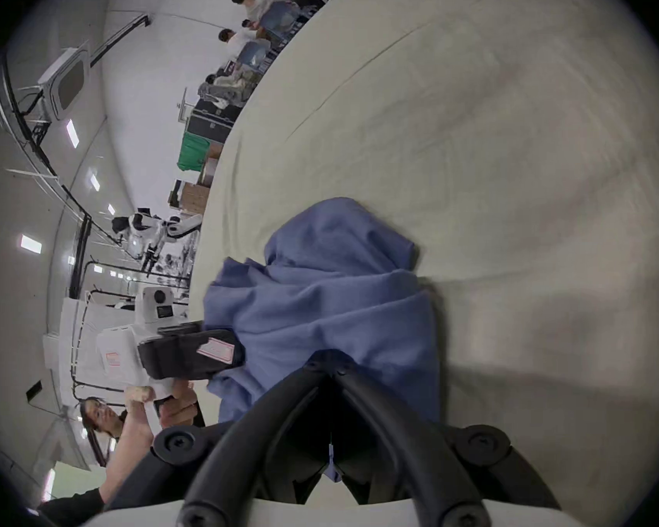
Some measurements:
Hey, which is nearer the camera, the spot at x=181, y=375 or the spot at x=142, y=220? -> the spot at x=181, y=375
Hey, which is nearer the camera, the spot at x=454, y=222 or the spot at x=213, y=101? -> the spot at x=454, y=222
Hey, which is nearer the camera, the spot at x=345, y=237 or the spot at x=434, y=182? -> the spot at x=434, y=182
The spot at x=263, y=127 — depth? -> 41.3 centimeters
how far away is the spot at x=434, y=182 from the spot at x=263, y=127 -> 44.7 centimeters
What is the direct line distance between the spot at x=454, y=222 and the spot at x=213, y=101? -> 405.8 centimeters
